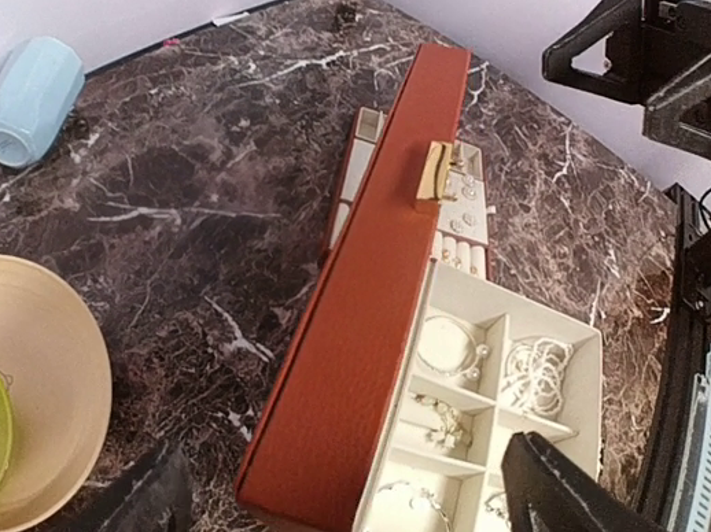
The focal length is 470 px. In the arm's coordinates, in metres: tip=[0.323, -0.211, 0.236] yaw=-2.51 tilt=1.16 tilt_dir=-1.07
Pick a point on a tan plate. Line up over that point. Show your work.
Tan plate: at (3, 306)
Where the gripper would land: (344, 468)
Gap right in the image: about -0.199 m
Gap up in the image: about 0.117 m
Image right, in the arm's axes = (cos(yaw), sin(yaw)) = (cos(-2.51), sin(-2.51)) = (-0.807, -0.590)
Image up, in the arm's axes = (-sin(yaw), cos(yaw)) = (0.590, -0.807)
Move = gap right * image right + gap up * image up = -0.199 * (-0.807, -0.590) + 0.117 * (0.590, -0.807) = (0.230, 0.023) m
New position = tip + move = (0.323, -0.211) + (0.230, 0.023) = (0.553, -0.188) m
Length of the move = sqrt(0.230^2 + 0.023^2) = 0.231 m
Lined up already (within 0.02 m)? 0.231 >= 0.02, so no
